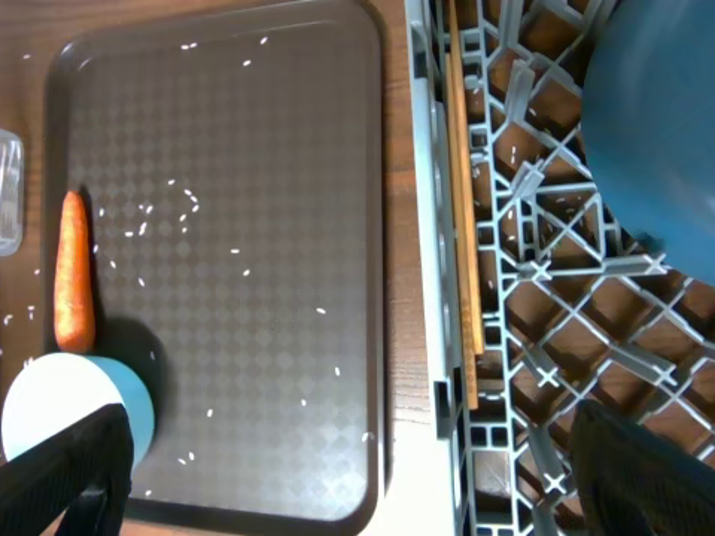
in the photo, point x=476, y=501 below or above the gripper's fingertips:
Below.
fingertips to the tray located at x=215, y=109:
0.36 meters.
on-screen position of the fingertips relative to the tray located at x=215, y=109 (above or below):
Below.
